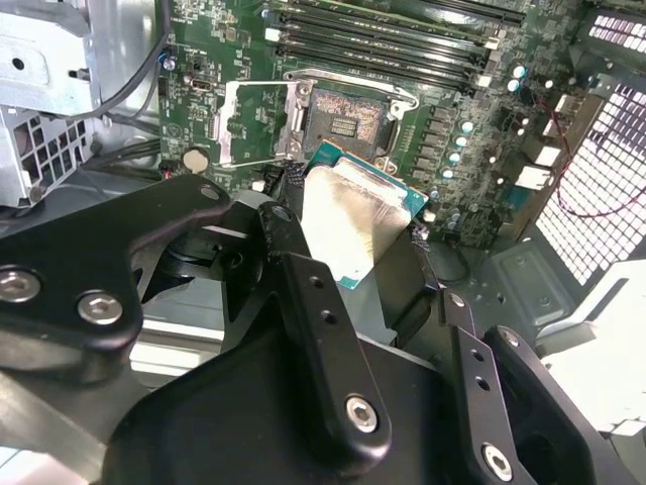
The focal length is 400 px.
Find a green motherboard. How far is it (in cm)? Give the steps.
Position in the image: (425, 88)
Edge pixels: (162, 123), (538, 123)
Size in pixels = 538 - 162 = 376 px
Real size ≈ 29.1 cm
Depth = focal length · real size / size in pixels = 400 · 29.1 / 376 = 31.0 cm
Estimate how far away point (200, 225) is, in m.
0.099
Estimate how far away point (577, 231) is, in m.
0.270
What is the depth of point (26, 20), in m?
0.201
